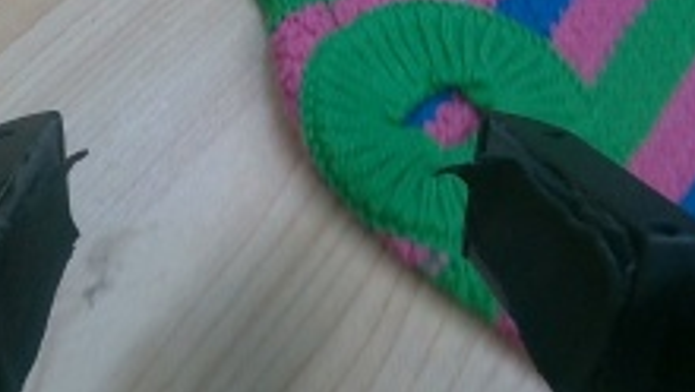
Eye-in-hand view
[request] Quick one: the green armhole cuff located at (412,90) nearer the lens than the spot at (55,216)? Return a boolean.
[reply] False
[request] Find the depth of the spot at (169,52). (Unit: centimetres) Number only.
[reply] 16.1
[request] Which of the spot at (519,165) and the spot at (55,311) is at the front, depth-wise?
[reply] spot at (519,165)
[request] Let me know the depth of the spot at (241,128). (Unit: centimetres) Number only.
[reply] 15.6
